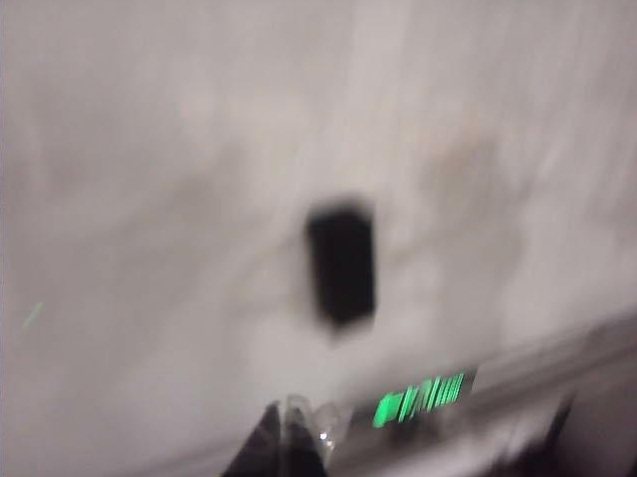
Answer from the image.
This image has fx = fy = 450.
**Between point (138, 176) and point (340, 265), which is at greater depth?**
point (340, 265)

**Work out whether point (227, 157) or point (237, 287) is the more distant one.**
point (237, 287)

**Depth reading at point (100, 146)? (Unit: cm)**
27.9 cm

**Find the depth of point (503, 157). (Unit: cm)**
43.2 cm

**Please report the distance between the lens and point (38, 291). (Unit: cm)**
30.9 cm

